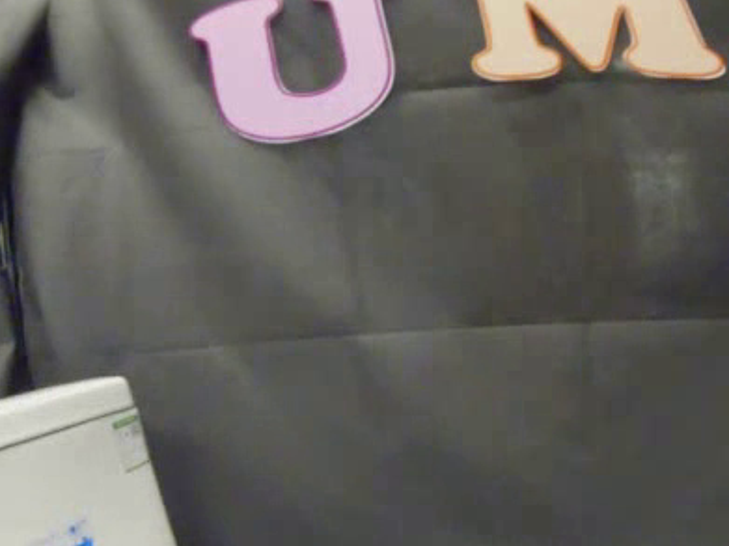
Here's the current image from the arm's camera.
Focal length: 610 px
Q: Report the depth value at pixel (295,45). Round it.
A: It's about 81 cm away.
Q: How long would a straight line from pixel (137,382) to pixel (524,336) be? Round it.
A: Somewhere around 53 cm.
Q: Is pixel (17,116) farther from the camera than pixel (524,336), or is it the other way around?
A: Pixel (17,116) is further.
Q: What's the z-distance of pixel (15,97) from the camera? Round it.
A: Depth: 86 cm.
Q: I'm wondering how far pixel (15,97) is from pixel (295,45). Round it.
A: Looks like 46 cm.
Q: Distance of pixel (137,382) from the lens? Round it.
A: It's about 80 cm away.
